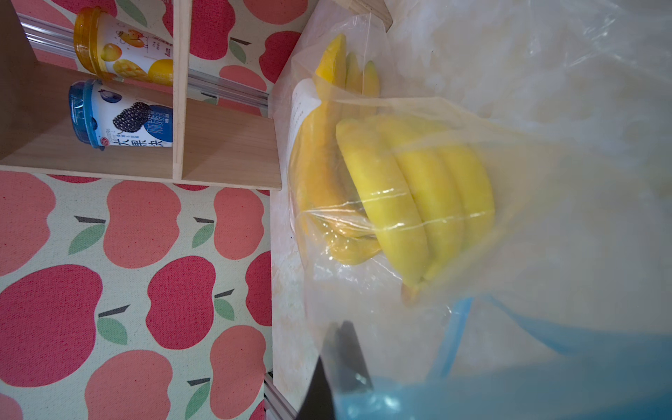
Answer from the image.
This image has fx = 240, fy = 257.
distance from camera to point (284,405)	19.5 in.
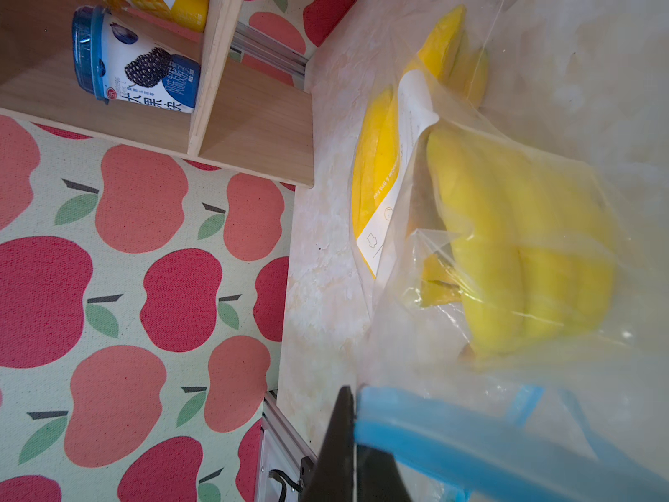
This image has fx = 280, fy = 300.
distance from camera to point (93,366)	20.3 in.
